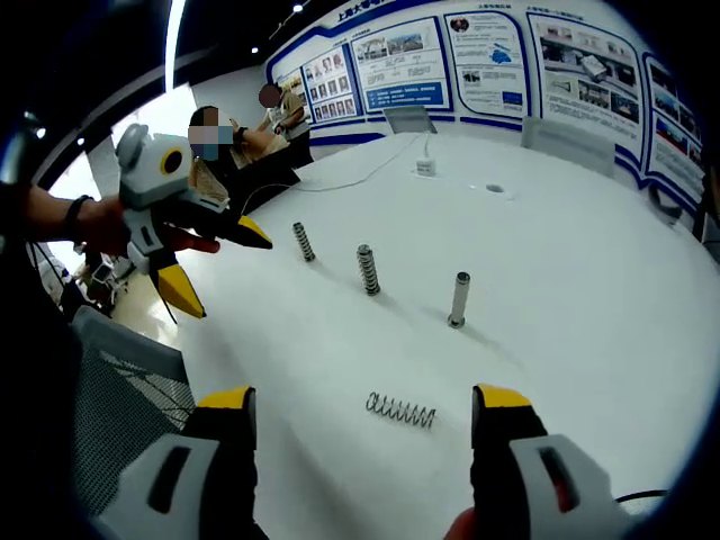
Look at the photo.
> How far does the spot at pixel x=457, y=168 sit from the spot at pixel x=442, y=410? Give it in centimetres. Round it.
Approximately 57 centimetres.
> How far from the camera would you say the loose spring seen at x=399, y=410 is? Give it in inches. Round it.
Around 6 inches.
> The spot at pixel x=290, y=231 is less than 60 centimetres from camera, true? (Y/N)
Y
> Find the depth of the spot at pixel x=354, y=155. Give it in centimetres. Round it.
About 78 centimetres from the camera.
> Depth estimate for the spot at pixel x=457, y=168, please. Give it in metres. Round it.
Maybe 0.53 metres.
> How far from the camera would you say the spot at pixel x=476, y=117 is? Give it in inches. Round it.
Roughly 63 inches from the viewpoint.
